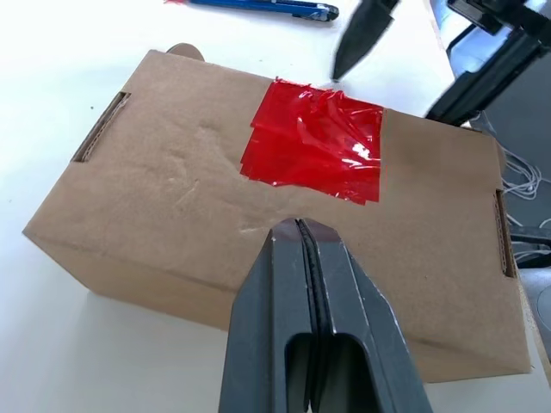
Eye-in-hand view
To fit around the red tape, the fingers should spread five centimetres.
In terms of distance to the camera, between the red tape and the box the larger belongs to the red tape.
